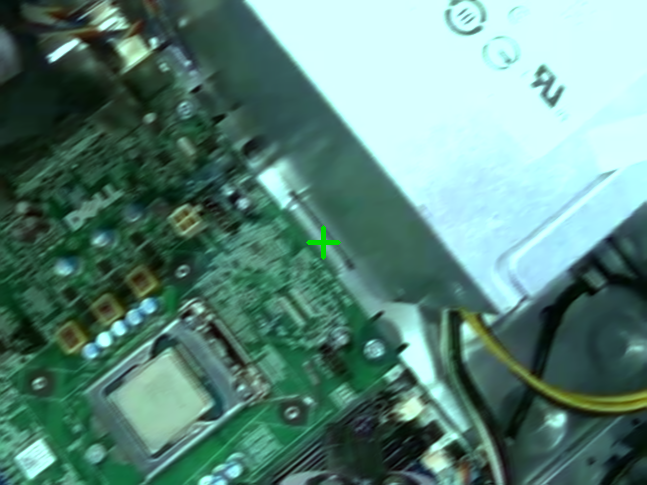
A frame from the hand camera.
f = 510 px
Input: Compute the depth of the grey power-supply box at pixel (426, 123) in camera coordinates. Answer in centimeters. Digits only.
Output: 8.1
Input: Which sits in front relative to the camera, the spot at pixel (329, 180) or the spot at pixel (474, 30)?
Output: spot at pixel (474, 30)
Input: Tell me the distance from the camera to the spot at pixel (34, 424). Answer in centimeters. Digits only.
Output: 21.0
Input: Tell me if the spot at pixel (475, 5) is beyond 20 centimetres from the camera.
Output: No.
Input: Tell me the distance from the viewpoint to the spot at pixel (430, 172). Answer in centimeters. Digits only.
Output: 8.0
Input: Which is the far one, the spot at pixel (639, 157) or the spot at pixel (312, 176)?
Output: spot at pixel (312, 176)
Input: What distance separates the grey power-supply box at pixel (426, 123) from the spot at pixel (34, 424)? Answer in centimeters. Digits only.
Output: 21.0
